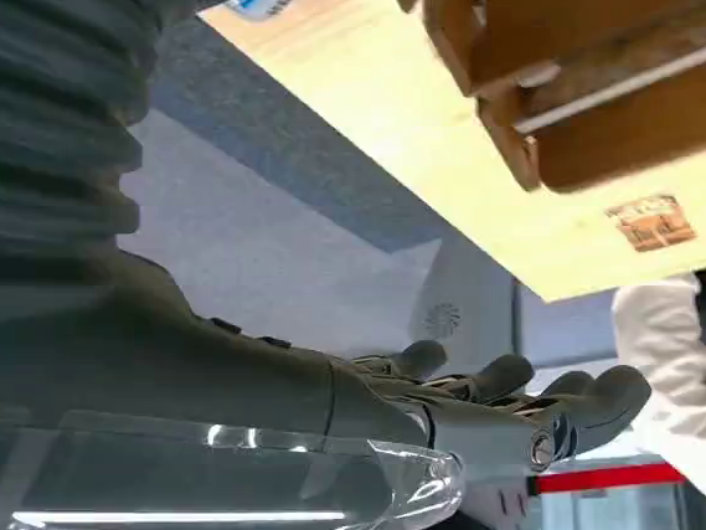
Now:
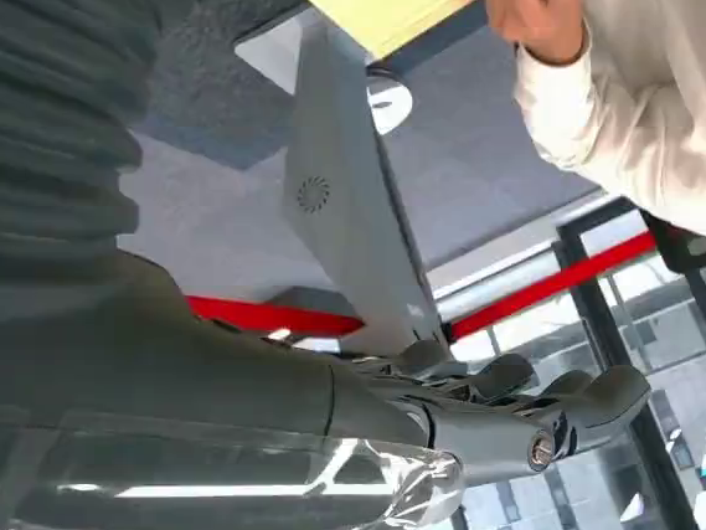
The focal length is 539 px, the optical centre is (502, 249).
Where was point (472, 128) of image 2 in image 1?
hidden
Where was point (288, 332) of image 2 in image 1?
hidden
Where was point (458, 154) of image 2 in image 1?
hidden
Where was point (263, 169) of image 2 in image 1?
[406, 256]
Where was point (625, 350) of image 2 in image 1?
out of view
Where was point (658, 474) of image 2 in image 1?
out of view
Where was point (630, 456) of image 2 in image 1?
out of view
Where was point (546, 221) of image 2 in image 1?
hidden
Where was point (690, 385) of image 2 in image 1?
out of view
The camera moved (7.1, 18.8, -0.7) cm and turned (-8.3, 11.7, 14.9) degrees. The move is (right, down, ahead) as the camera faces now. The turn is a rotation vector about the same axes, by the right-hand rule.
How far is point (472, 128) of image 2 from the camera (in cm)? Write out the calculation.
In image 1: hidden, so can't triangulate
Depth by eye ≈ 233.4 cm
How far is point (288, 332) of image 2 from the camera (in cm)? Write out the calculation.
In image 1: hidden, so can't triangulate
Depth by eye ≈ 109.7 cm
